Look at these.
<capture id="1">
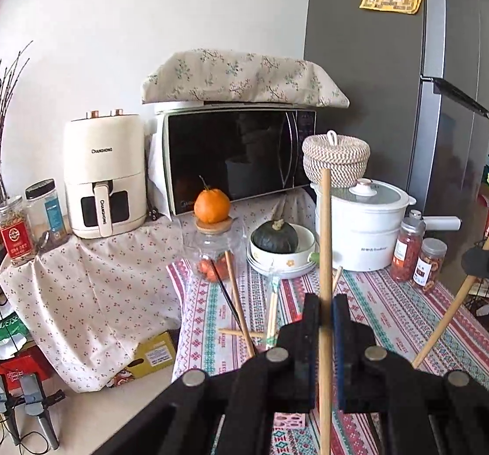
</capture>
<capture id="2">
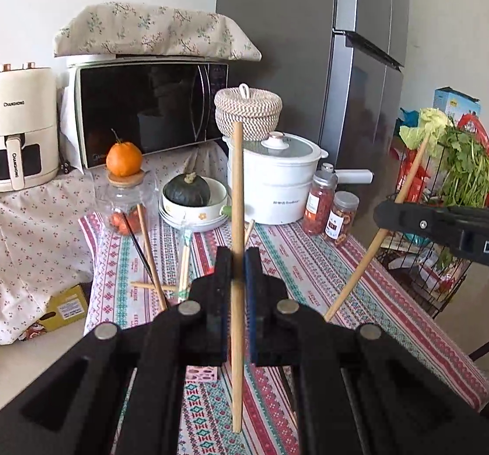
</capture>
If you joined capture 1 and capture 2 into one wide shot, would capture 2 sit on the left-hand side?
no
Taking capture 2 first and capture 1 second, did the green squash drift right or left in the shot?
right
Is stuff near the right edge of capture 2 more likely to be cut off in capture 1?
yes
